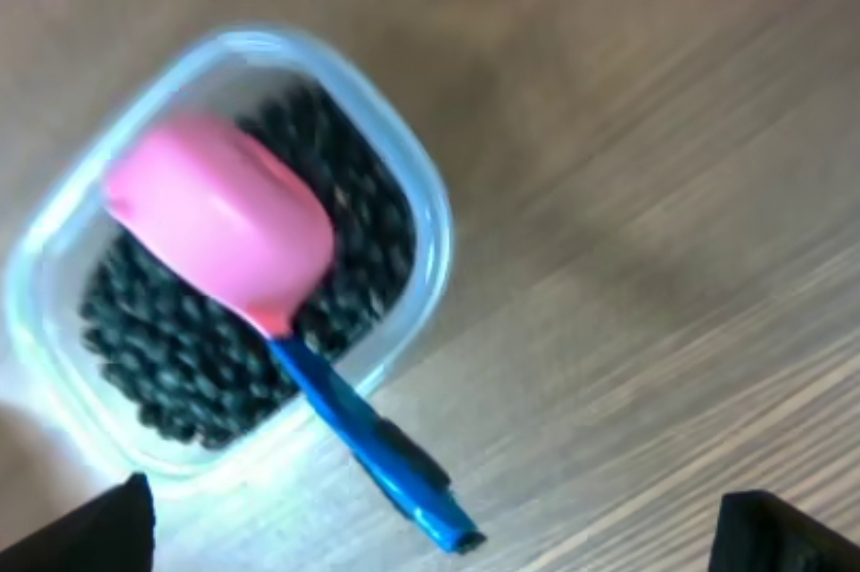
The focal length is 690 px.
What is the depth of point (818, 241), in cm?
24.4
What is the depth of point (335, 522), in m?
0.302
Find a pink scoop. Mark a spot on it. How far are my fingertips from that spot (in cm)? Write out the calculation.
Where the fingertips would meet: at (443, 522), depth ~ 9.5 cm
Pink scoop: at (207, 198), depth ~ 20.0 cm
Ahead = object depth - fingertip depth = 20.0 - 9.5 = 10.5 cm
Right of the fingertips ~ -6.8 cm
Down from the fingertips ~ -5.5 cm
Straight-line distance = sqrt(ahead**2 + right**2 + down**2) = sqrt(10.5**2 + (-6.8)**2 + (-5.5)**2) = 13.7 cm
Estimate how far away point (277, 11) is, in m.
0.289
